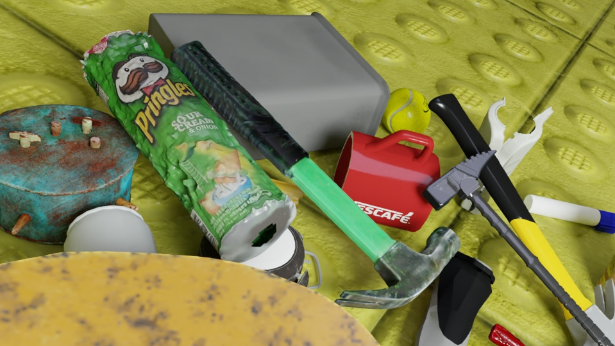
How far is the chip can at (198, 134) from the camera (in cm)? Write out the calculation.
Opposite edges: (100, 39), (271, 244)
True size across the line of sight ≈ 22.5 cm
Apparent size = √((271 − 100)² + (244 − 39)²) = 267 px
Focal length ≈ 590 px
Depth = focal length × true size / apparent size = 590 × 22.5 / 267 = 49.7 cm
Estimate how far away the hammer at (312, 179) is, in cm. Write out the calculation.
Opposite edges: (171, 55), (449, 261)
True size across the line of sight ≈ 31.8 cm
Apparent size = √((449 − 171)² + (261 − 55)²) = 346 px
Depth = focal length × true size / apparent size = 590 × 31.8 / 346 = 54.2 cm
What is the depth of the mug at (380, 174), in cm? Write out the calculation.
Opposite edges: (334, 175), (440, 175)
True size across the line of sight ≈ 11.2 cm
Apparent size = 440 − 334 = 106 px
Depth = focal length × true size / apparent size = 590 × 11.2 / 106 = 62.3 cm
